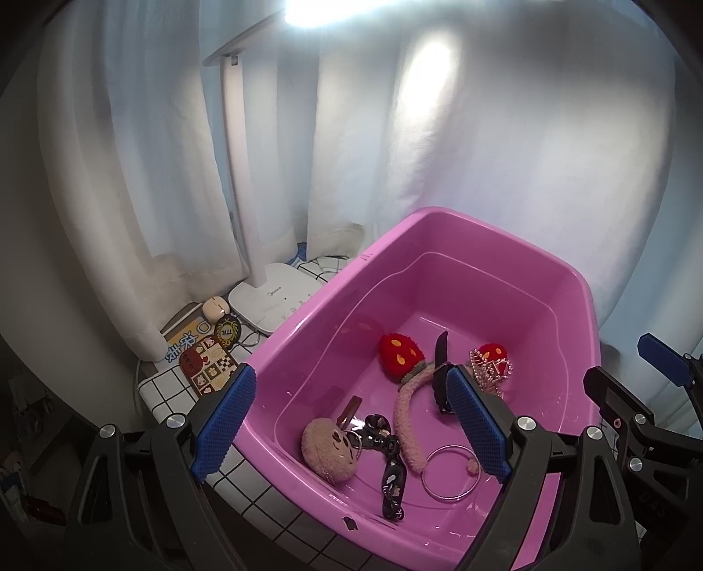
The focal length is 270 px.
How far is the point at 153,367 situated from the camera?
345 millimetres

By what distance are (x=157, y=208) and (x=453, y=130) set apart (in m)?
0.415

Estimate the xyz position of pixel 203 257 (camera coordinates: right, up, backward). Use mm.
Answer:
(-241, 59, -388)

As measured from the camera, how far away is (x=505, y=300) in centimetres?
34.5

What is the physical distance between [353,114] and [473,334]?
1.282ft

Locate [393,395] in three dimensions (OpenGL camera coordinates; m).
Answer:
(0.057, -0.136, -0.342)

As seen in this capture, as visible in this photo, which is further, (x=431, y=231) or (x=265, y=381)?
(x=431, y=231)

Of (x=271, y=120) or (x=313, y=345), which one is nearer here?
(x=313, y=345)

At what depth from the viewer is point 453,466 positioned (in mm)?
268

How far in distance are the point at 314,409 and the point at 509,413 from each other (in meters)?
0.223

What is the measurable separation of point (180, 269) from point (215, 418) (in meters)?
0.420

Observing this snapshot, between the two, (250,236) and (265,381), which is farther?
(250,236)

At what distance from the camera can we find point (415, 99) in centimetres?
22.6

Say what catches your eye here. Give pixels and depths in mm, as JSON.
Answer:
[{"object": "pink plastic tub", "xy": [519, 246], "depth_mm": 299}]

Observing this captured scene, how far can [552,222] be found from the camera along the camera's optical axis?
276 millimetres

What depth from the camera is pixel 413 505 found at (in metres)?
0.236

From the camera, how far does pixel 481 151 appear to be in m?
0.288

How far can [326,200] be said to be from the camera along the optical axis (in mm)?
438
